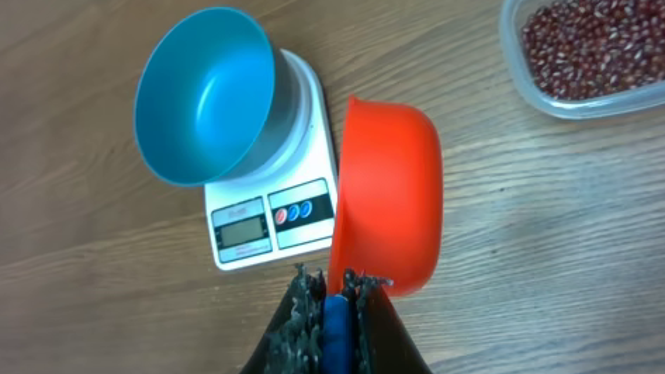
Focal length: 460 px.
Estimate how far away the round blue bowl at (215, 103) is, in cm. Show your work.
Physical span ≈ 16.2 cm
Opposite edges: (214, 9), (214, 179)
Span in the image = 179 − 9 = 170 px
Distance from the camera = focal length × physical span / span in the image = 460 × 16.2 / 170 = 43.8 cm
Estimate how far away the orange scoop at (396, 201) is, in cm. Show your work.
Physical span ≈ 2.8 cm
Opposite edges: (339, 195), (441, 206)
Span in the image = √((441 − 339)² + (206 − 195)²) = 103 px
Distance from the camera = focal length × physical span / span in the image = 460 × 2.8 / 103 = 12.5 cm
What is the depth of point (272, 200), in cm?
45.1
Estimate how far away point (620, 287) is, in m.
0.33
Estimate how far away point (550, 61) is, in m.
0.35
